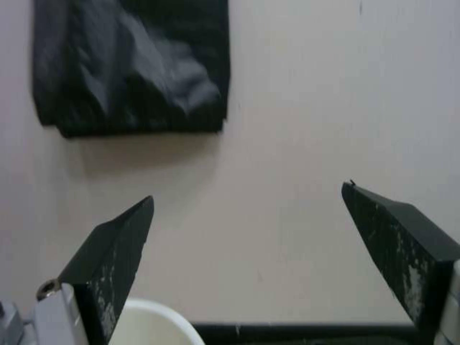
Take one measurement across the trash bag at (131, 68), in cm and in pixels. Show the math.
Physical size ≈ 32.4 cm
Opposite edges: (32, 68), (229, 68)
Apparent size = 229 − 32 = 197 px
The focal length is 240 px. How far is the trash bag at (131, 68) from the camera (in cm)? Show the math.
Depth = focal length × physical size ÷ apparent size = 240 × 32.4 ÷ 197 = 39.5 cm
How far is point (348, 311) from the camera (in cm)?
59.5
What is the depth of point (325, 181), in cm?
52.2
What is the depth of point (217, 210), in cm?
53.3
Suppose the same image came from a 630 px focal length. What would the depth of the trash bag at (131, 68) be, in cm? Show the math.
Depth = focal length × physical size ÷ apparent size = 630 × 32.4 ÷ 197 = 103.6 cm
